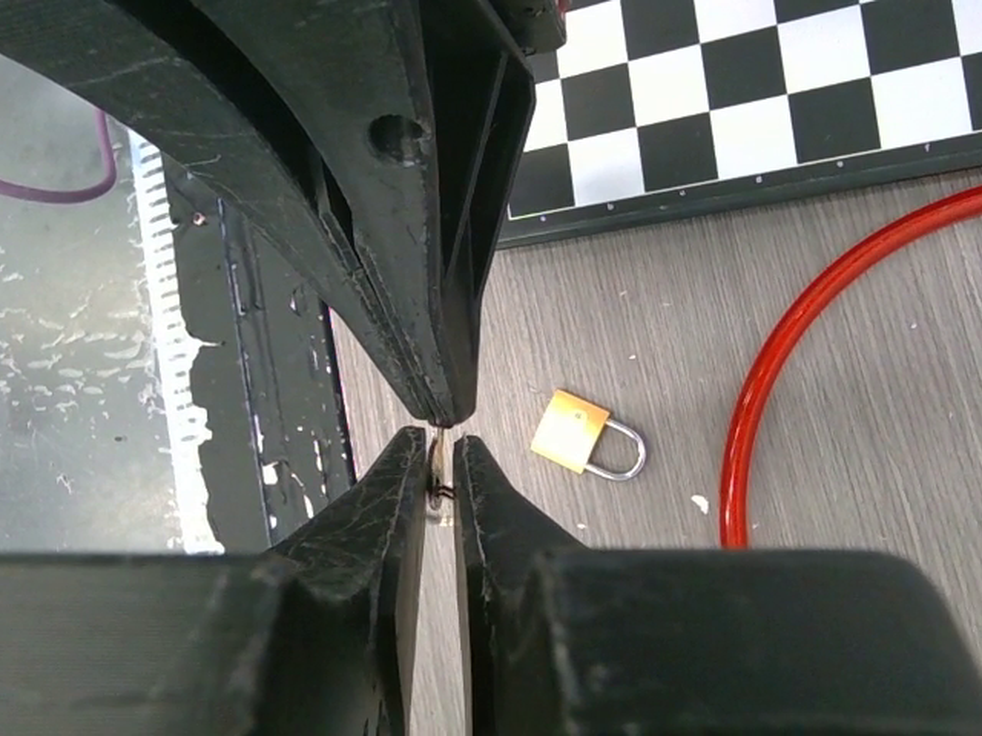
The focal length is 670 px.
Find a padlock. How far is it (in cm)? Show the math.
Position in the image: (571, 425)
Endpoints: (578, 473), (606, 410)
Size in pixels = √((606 − 578)² + (473 − 410)²) = 69 px
True size ≈ 3.6 cm
Distance from the camera = focal length × true size / size in pixels = 670 × 3.6 / 69 = 35.0 cm
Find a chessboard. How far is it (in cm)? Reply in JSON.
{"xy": [726, 103], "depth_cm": 32.6}
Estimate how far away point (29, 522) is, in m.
0.477
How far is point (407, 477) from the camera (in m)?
0.114
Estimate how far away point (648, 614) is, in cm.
3.3
